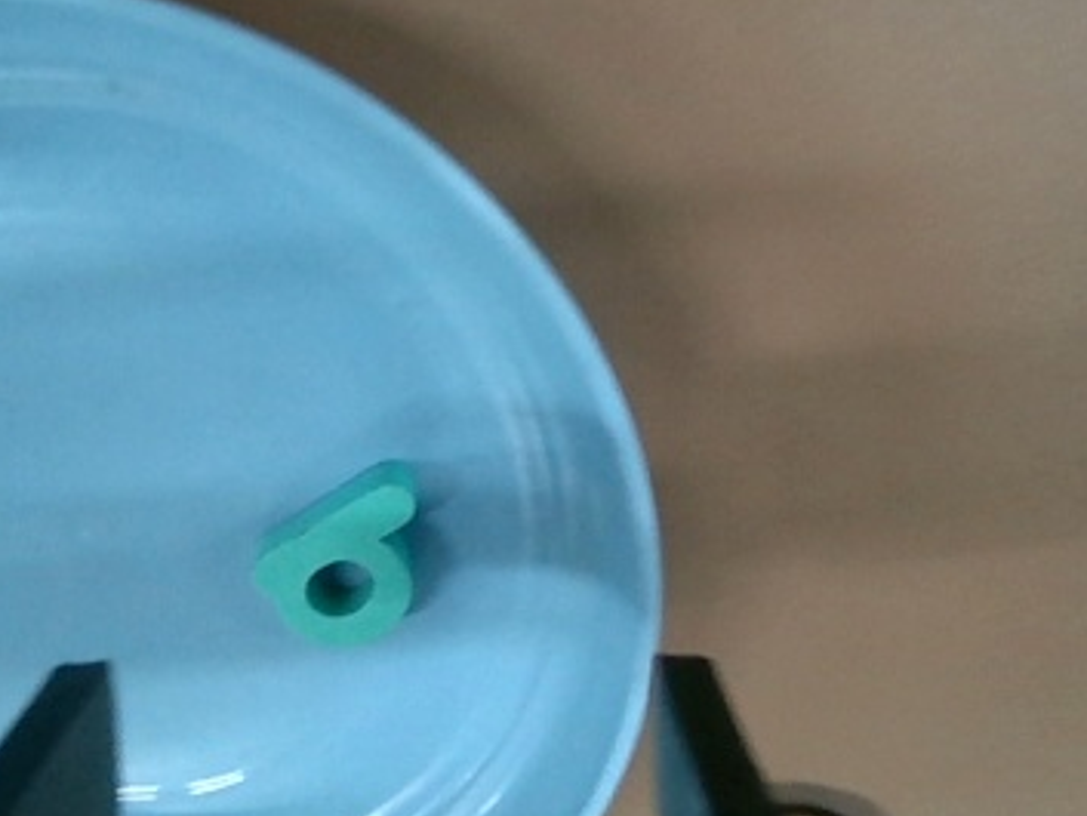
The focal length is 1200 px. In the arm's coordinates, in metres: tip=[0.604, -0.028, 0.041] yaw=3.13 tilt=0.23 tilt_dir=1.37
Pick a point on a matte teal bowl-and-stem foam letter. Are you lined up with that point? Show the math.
Matte teal bowl-and-stem foam letter: pixel (346, 558)
Going straight down, the gripper lands at: (411, 550)
Offset right in the image ≈ -0.011 m
Offset up in the image ≈ 0.000 m
Image right, in the arm's axes = (cos(yaw), sin(yaw)) = (cos(3.13), sin(3.13)) = (-1.000, 0.012)
Image up, in the arm's axes = (-sin(yaw), cos(yaw)) = (-0.012, -1.000)
Move = offset right · image right + offset up · image up = -0.011 · (-1.000, 0.012) + 0.000 · (-0.012, -1.000) = (0.011, 0.000) m
Goal = tip + move = (0.604, -0.028) + (0.011, 0.000) = (0.615, -0.028) m
Distance to move = √(0.011² + 0.000²) = 0.011 m
Lined up (within 0.02 m)? 0.011 < 0.02, so yes
